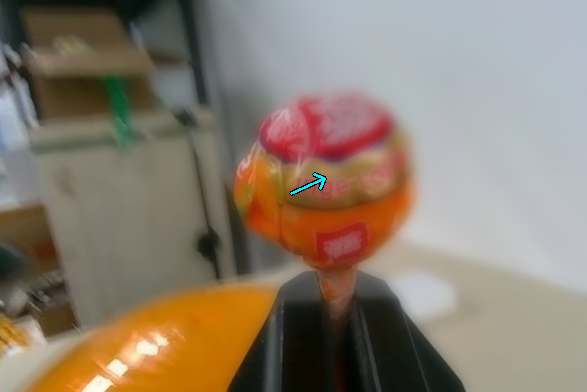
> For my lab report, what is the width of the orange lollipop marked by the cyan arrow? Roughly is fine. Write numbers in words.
Three centimetres
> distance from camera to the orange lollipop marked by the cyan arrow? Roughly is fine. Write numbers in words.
Seven centimetres
